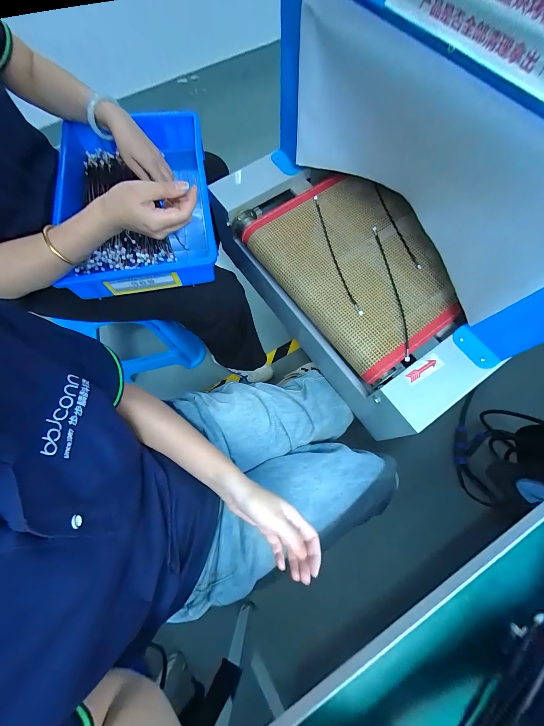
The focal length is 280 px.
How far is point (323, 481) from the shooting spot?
51.4 centimetres

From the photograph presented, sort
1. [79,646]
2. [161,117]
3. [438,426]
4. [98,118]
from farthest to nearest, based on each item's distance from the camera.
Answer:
[438,426] > [161,117] > [98,118] > [79,646]

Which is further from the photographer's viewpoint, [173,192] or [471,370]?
[471,370]

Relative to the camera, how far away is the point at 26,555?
19.9cm

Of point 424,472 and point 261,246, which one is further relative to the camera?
point 424,472

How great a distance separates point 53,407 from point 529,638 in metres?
0.47

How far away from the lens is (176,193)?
15.90 inches

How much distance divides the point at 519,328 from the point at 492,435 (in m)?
0.70

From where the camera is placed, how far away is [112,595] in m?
0.26

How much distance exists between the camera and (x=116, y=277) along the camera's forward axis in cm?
50.6

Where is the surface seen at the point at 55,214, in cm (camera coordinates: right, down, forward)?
(-40.9, -28.0, 53.4)

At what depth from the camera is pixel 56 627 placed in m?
0.20

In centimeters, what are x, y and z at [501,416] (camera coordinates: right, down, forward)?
(73.4, 17.2, 90.5)

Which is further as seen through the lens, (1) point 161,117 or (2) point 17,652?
(1) point 161,117

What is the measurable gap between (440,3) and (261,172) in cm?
38.5

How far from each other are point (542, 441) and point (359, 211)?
85.7 centimetres

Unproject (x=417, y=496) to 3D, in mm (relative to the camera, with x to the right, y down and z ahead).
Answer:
(518, 475, 1006)

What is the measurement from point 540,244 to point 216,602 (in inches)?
26.05

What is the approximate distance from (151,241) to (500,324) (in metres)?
0.64

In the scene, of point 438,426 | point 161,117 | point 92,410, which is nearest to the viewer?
point 92,410

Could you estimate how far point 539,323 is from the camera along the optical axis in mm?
378

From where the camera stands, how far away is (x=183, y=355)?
3.293 feet

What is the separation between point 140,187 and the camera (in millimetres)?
386
